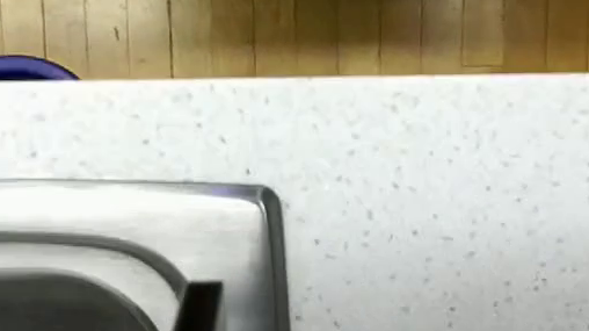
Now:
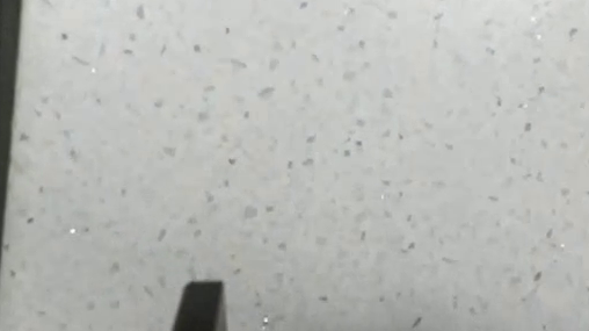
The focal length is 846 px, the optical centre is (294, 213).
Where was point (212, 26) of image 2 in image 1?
[424, 215]
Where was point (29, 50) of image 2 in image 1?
[293, 256]
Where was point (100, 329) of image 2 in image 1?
out of view
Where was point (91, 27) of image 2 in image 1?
[335, 231]
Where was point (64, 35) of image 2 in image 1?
[316, 240]
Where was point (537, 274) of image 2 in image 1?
out of view
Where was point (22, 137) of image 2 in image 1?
[296, 318]
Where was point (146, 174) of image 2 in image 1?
[391, 329]
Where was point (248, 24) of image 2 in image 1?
[450, 209]
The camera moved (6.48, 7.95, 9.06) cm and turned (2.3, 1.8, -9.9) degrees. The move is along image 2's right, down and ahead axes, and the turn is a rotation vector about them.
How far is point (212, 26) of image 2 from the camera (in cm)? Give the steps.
Match in image 1: (424, 215)
Lens distortion: small
With the camera's turn undone = (424, 215) rotated by (-2.3, -1.8, 9.9) degrees = (392, 269)
Disparity in y = 269 - 26 = 243 px
Pixels from centre = 269 - 213 = 56 px
Depth = (focal length * move down - pixels from centre * move ahead) / disparity = (846 * 7.95 - 56 * 9.06) / 243 = (6725.7 - 507.36) / 243 = 6218.34 / 243 = 25.6 cm
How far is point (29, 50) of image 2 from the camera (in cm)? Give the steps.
Match in image 1: (293, 256)
Lens distortion: small
With the camera's turn undone = (293, 256) rotated by (-2.3, -1.8, 9.9) degrees = (256, 287)
Disparity in y = 287 - 50 = 237 px
Pixels from centre = 287 - 213 = 74 px
Depth = (focal length * move down - pixels from centre * move ahead) / disparity = (846 * 7.95 - 74 * 9.06) / 237 = (6725.7 - 670.44) / 237 = 6055.26 / 237 = 25.5 cm
